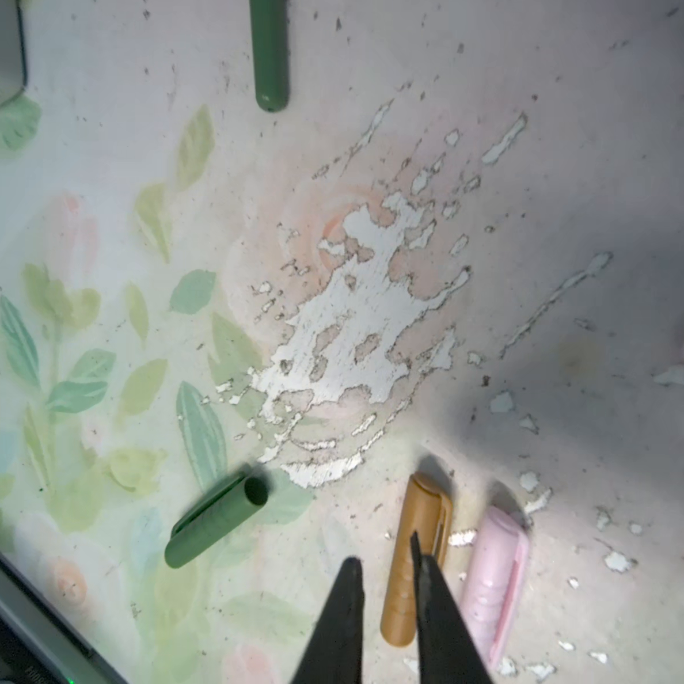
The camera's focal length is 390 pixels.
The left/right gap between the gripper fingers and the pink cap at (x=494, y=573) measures 36 millimetres right.
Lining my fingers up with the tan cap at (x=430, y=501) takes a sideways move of 17 millimetres right.
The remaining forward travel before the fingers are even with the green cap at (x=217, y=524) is 52 millimetres.
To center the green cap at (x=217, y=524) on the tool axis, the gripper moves 67 millimetres left and 42 millimetres down.
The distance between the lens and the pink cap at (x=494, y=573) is 125 millimetres.
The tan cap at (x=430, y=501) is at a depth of 130 millimetres.
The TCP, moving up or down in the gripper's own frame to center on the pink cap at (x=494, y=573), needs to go 27 millimetres down.
